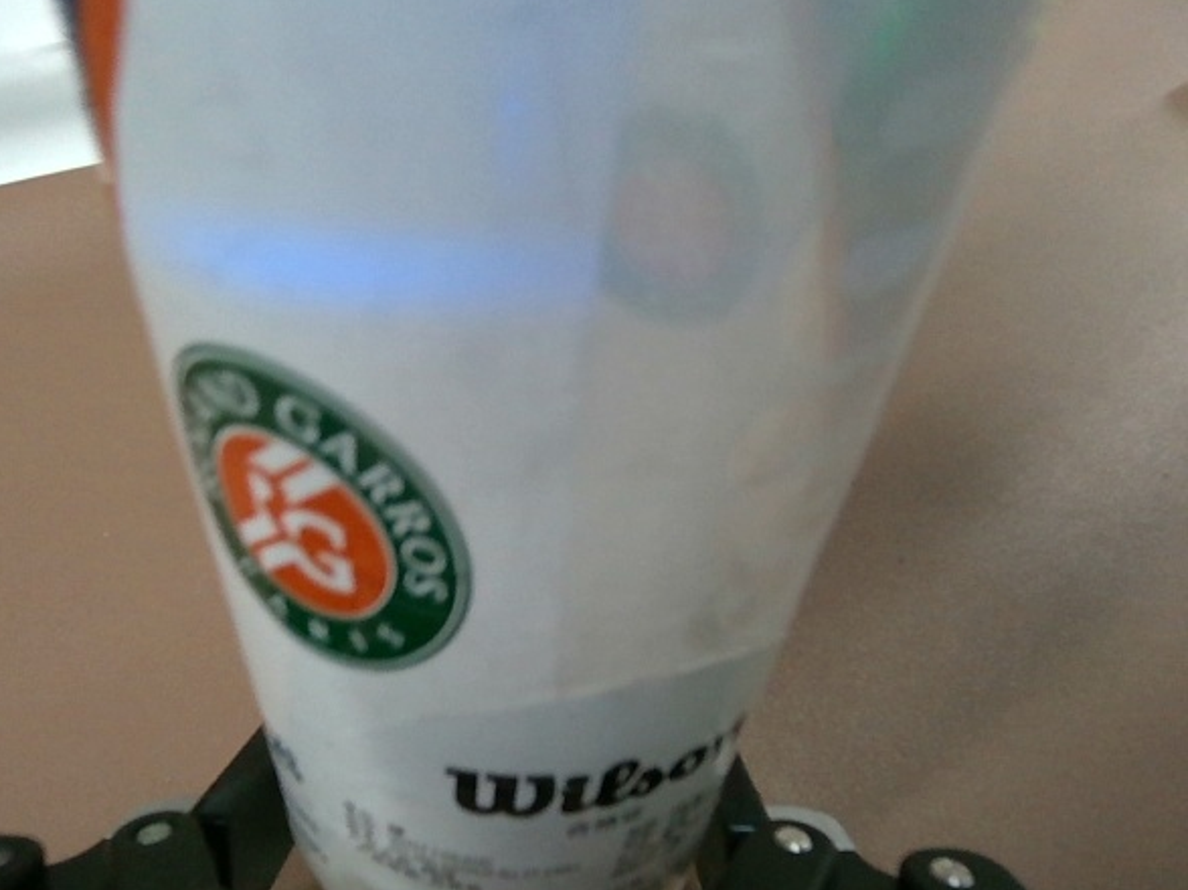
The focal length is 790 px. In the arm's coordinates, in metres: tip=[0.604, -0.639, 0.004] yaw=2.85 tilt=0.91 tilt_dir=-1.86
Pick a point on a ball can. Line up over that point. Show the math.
Ball can: at (498, 456)
Spot straight below the gripper: (499, 793)
Gap right in the picture: about 0.008 m
Gap up in the picture: about -0.030 m (as if seen from straight overhead; perspective puts the point's pixel above the landing spot)
Picture right, in the arm's axes = (cos(yaw), sin(yaw)) = (cos(2.85), sin(2.85)) = (-0.958, 0.287)
Picture up, in the arm's axes = (-sin(yaw), cos(yaw)) = (-0.287, -0.958)
Move = gap right * picture right + gap up * picture up = 0.008 * (-0.958, 0.287) + (-0.030) * (-0.287, -0.958) = (0.001, 0.031) m
Goal = tip + move = (0.604, -0.639) + (0.001, 0.031) = (0.605, -0.608) m
Length of the move = sqrt(0.001^2 + 0.031^2) = 0.031 m
Lined up to begin with (within 0.02 m)? 0.031 >= 0.02, so no
